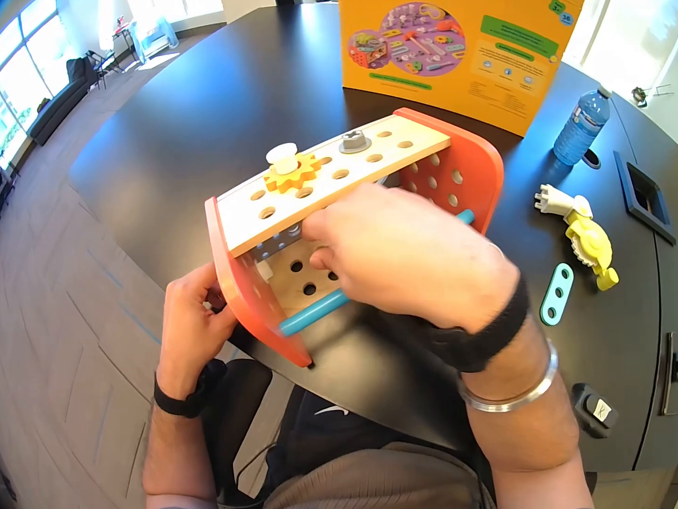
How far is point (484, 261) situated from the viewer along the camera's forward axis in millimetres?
135

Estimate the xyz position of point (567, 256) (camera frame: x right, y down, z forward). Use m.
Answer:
(0.348, 0.004, 0.338)

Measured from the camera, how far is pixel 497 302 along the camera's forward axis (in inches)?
5.14

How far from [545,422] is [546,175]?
0.47 m

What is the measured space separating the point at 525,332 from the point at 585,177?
52.6cm

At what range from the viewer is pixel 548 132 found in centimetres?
42.2

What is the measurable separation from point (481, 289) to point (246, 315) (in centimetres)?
14.3

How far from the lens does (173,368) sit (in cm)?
24.7

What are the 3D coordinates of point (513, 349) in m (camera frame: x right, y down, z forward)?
(0.097, 0.054, 0.133)

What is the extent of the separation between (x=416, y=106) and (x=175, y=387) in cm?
62.4

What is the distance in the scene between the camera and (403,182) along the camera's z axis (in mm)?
378

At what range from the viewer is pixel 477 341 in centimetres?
13.5

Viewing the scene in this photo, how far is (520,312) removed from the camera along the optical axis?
13.6cm

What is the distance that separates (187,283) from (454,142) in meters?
0.30

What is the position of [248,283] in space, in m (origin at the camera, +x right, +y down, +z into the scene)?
(-0.075, 0.024, 0.229)

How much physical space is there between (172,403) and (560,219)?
594mm

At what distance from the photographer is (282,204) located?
0.23 metres

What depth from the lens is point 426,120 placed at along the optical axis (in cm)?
26.8
